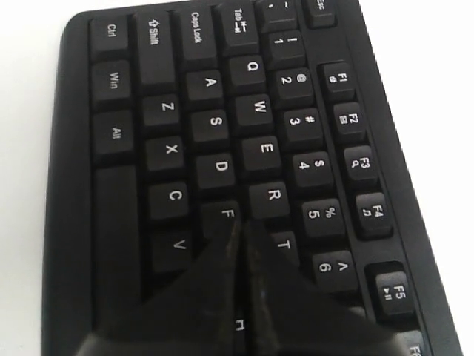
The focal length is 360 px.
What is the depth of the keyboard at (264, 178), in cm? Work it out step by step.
True size ≈ 14.5 cm
Endpoints: (49, 178), (409, 178)
Apparent size = 409 - 49 = 360 px
Depth = focal length * true size / apparent size = 360 * 14.5 / 360 = 14.5 cm
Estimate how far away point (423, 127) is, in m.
0.170
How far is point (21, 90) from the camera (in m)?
0.172
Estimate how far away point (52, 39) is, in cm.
18.0
